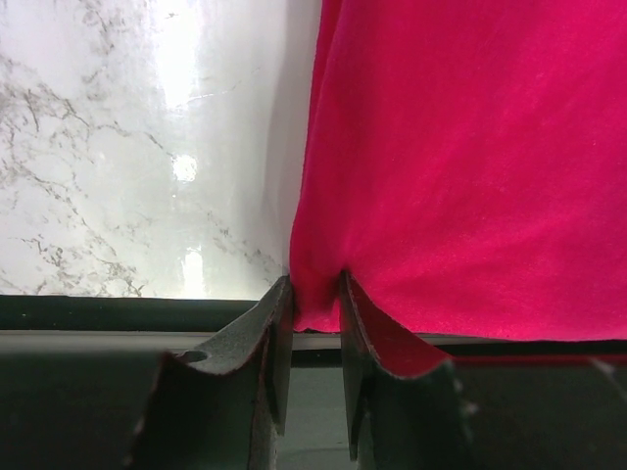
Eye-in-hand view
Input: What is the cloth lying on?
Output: The cloth is lying on a white, marble-patterned surface.
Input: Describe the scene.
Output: A bright pinkish-red cloth lies on a shiny white surface with grey marble veining. Two black gripper fingers reach in from the bottom, on either side of a corner of the cloth. A dark strip and a grey area lie beyond the edge of the white surface.
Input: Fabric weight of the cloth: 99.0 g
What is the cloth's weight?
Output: The cloth's weight is 99.0 g.
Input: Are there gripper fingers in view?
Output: Yes, two dark gripper fingers are visible at the bottom of the photo.
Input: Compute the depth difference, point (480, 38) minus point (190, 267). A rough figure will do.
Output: -39 mm.
